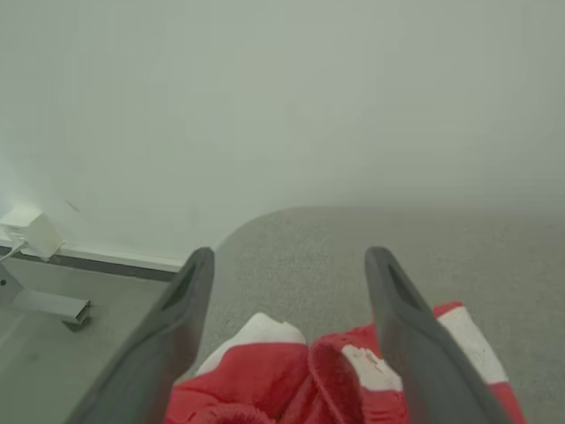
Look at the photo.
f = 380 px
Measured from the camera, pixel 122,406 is 6 centimeters away.
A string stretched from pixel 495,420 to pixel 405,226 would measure 27 centimeters.
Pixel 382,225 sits 32 centimeters from the camera.
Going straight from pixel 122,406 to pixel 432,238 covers 27 centimeters.
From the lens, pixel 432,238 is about 29 centimeters away.
